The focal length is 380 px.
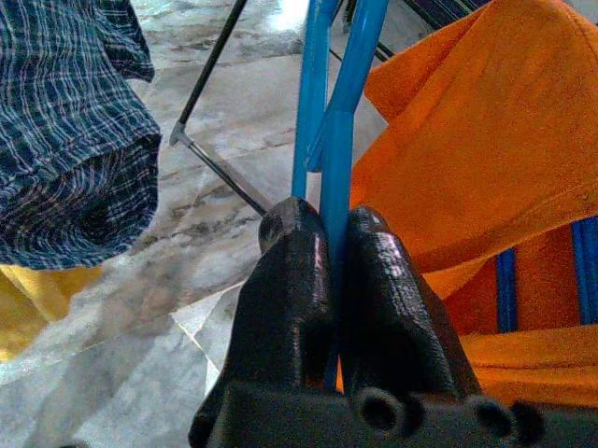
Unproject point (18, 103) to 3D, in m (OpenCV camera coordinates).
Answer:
(-0.140, -0.058, 0.187)

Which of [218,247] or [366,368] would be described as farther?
[218,247]

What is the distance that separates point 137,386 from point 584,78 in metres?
0.759

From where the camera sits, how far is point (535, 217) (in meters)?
0.194

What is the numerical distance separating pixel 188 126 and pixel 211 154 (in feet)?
0.317

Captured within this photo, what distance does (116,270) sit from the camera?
29.40 inches

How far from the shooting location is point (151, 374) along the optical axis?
0.698 metres

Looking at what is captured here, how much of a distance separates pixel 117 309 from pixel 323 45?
0.729m

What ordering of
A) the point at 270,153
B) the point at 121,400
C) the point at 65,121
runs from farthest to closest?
the point at 270,153, the point at 121,400, the point at 65,121

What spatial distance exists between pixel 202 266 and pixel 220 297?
76 mm

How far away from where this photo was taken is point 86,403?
648 millimetres

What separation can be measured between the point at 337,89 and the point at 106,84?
222mm

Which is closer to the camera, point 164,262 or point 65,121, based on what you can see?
point 65,121

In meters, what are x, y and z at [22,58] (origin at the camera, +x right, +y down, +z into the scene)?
(-0.135, -0.079, 0.184)

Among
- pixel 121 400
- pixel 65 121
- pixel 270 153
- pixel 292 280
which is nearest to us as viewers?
pixel 292 280

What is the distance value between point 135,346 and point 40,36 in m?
0.639

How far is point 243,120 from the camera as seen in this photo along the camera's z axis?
1005 mm

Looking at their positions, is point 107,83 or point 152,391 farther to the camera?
point 152,391

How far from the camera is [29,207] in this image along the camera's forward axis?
19.5 cm

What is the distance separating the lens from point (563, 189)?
0.614 feet

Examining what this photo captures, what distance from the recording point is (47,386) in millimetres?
639

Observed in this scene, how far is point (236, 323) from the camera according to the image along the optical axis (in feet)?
0.204

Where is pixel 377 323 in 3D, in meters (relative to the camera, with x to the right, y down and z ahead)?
(0.013, 0.017, 0.061)
